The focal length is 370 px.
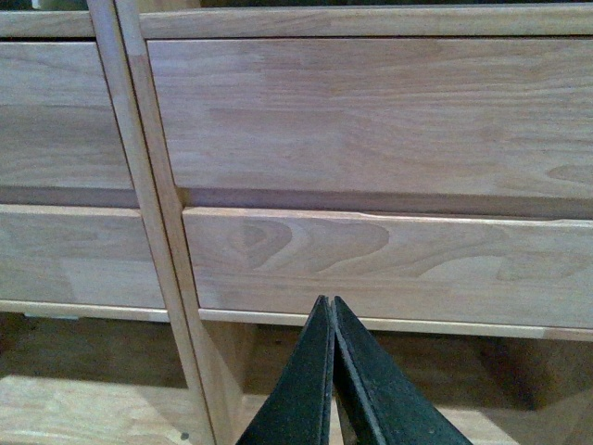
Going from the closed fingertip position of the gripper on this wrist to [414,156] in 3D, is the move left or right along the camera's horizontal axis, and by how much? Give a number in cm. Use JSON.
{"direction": "right", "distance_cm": 9.6}

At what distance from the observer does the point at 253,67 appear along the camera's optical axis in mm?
296

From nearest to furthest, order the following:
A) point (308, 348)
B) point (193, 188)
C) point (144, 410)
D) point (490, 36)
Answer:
point (308, 348)
point (490, 36)
point (193, 188)
point (144, 410)

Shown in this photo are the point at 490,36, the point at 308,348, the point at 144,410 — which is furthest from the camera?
the point at 144,410

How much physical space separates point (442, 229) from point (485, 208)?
46mm

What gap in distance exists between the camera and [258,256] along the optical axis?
39.7cm

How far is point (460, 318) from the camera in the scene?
0.421 meters

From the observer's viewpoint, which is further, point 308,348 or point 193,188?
point 193,188

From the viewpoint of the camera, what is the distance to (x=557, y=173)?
0.324 m

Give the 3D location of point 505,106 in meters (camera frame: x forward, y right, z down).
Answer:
(0.296, 0.169, -0.098)

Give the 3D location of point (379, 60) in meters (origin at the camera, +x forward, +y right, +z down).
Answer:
(0.285, 0.064, -0.129)

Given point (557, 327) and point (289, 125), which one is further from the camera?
point (557, 327)

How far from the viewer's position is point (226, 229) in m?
0.382

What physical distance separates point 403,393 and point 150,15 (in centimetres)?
32.1

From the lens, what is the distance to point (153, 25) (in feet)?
0.941

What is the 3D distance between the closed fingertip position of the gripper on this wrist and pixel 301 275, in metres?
0.307

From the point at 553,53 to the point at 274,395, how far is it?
1.077 ft

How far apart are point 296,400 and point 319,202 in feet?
1.012

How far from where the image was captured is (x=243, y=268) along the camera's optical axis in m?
0.408

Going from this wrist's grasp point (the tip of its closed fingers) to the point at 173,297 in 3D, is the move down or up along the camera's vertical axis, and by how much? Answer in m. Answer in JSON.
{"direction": "down", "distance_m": 0.060}

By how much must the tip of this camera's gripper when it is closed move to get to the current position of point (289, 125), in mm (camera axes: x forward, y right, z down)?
(218, -14, -110)

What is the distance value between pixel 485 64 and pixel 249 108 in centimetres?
19.0

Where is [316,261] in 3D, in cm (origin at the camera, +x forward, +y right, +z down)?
(39.4, 2.1, 3.8)

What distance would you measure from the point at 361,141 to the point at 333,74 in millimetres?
61

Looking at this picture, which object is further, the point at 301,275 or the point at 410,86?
the point at 301,275

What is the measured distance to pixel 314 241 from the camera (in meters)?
0.381

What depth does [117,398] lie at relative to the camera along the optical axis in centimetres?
71.6
